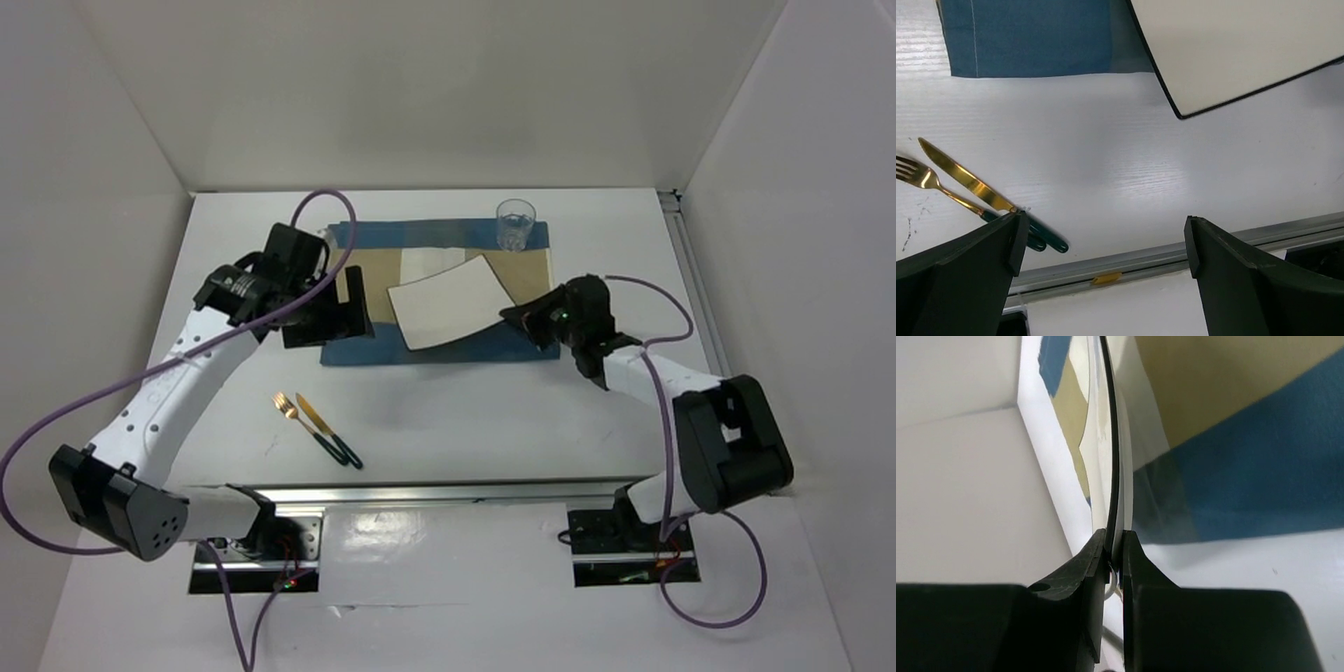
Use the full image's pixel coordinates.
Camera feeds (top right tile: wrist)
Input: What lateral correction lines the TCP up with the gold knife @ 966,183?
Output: 15.1 cm left
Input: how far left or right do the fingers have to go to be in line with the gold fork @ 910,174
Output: 19.6 cm left
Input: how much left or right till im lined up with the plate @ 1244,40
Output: 11.0 cm right
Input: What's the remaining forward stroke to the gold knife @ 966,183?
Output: approx. 12.3 cm
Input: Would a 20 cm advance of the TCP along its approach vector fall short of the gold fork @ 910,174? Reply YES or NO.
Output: NO
